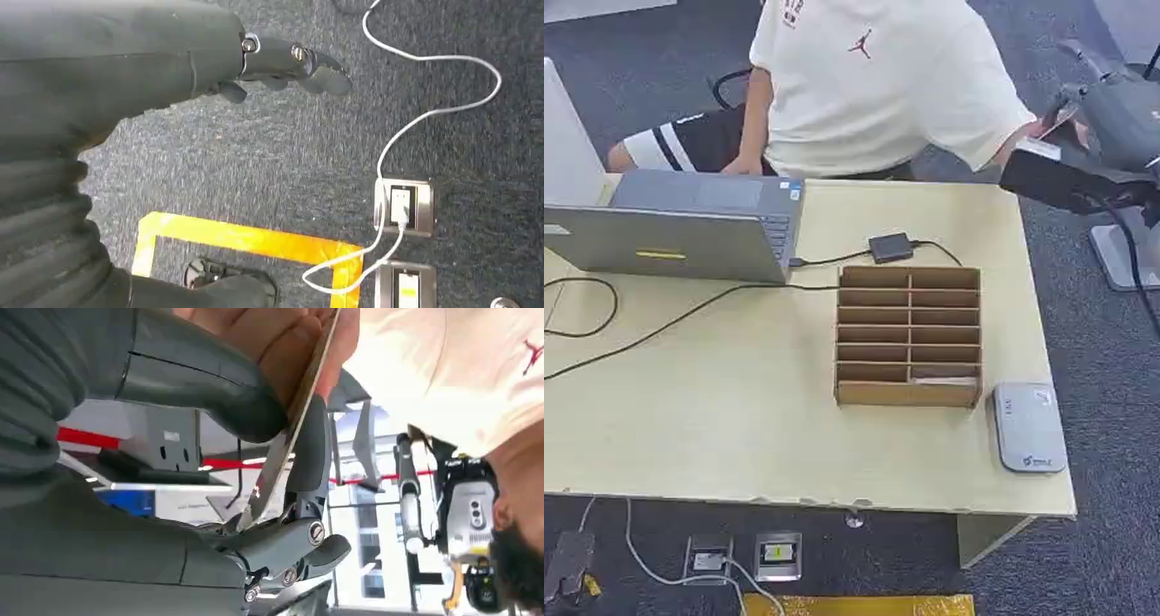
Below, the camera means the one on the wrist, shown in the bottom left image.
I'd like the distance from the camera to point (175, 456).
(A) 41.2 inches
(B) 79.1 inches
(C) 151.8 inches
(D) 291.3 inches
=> A
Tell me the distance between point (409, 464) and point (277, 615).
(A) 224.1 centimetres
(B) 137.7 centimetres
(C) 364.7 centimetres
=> B
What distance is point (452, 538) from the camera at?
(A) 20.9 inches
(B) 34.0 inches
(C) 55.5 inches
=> C
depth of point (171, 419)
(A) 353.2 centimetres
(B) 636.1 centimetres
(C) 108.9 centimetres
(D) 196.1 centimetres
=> C
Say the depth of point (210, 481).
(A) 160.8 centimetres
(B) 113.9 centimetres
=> B
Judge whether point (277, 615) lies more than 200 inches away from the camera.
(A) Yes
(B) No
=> B
